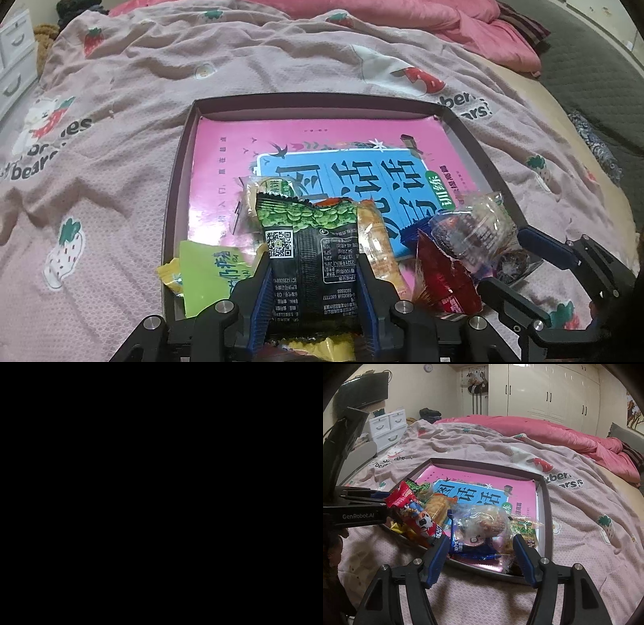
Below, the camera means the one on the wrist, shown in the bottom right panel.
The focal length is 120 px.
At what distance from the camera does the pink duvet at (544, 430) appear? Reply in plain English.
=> The depth is 0.541 m.
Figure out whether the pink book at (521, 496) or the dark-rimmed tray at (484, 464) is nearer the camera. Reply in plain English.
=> The closer one is the pink book.
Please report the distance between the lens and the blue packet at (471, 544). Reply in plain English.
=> Maybe 0.139 m.
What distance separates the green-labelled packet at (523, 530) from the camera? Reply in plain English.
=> The camera is 0.147 m from the green-labelled packet at (523, 530).
